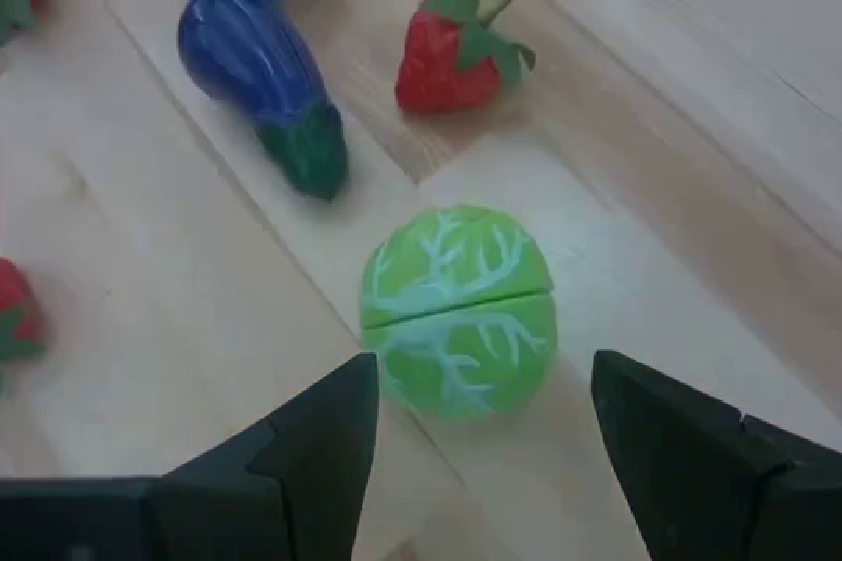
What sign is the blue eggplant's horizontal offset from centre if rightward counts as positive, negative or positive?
negative
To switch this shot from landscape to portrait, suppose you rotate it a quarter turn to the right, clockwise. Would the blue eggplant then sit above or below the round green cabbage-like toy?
above
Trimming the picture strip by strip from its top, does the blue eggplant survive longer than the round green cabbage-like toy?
no
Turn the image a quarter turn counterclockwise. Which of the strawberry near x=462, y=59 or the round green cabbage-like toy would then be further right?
the round green cabbage-like toy
